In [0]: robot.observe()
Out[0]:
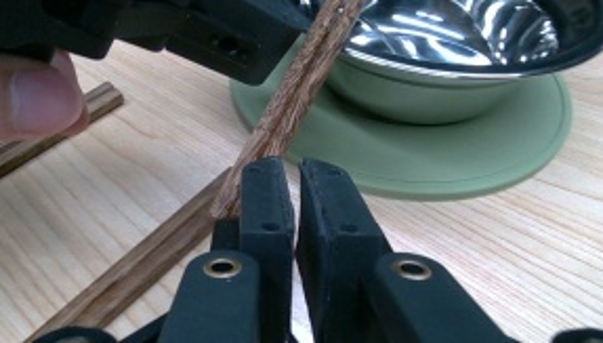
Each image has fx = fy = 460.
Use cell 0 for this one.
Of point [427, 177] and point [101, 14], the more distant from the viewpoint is point [427, 177].
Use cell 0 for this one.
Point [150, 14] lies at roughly 10.4 centimetres from the camera.
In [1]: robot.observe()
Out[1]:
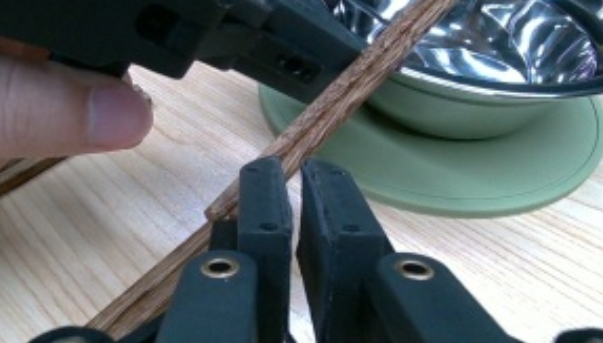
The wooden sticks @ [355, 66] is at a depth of 13.8 centimetres.
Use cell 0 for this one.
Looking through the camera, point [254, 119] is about 20.4 centimetres away.
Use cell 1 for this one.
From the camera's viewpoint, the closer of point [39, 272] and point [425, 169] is point [39, 272].
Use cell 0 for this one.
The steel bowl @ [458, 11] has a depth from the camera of 23.6 centimetres.
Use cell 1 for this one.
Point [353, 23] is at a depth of 20.5 centimetres.
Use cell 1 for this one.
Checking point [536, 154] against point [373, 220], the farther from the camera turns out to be point [536, 154].
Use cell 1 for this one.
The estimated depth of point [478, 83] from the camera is 15.4 centimetres.
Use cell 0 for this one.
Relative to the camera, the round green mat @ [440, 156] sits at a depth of 19.3 centimetres.
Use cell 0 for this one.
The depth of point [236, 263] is 6.8 centimetres.
